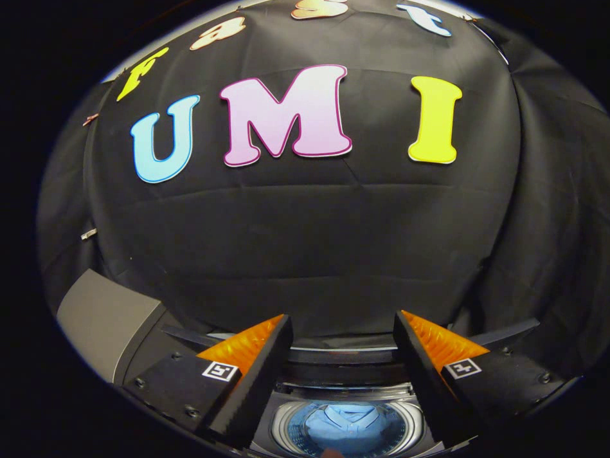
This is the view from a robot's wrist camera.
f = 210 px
Along the viewing direction, how far away is pixel (382, 290)?
645 millimeters
From the camera's point of view, how much farther is pixel (276, 259) than pixel (345, 167)?
132 millimeters
Let me know the depth of pixel (349, 94).
431 millimeters
